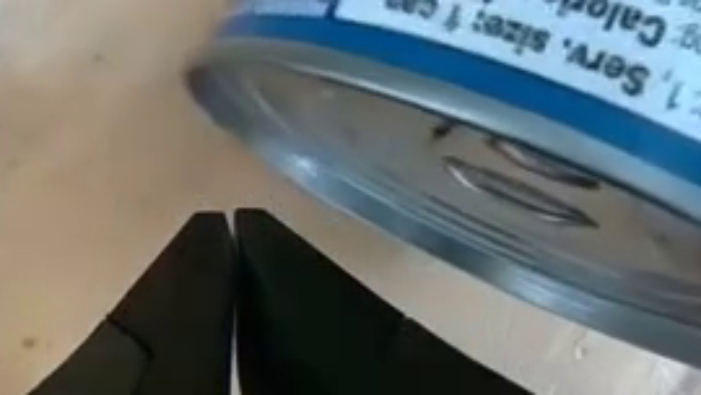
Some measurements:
What is the distance between the camera and the tuna can at x=616, y=66, in centimetres? 7.2
which is deeper the surface at x=523, y=292 or the surface at x=533, y=372 surface at x=533, y=372
Using depth, how far is the tuna can at x=616, y=66 from the surface at x=105, y=274, in centimetres? 9.1
Would you say the surface at x=105, y=274 or the surface at x=193, y=354 is farther from the camera? surface at x=105, y=274
Compute the depth of the surface at x=66, y=385 in camera coordinates. [centimetres] 6.2
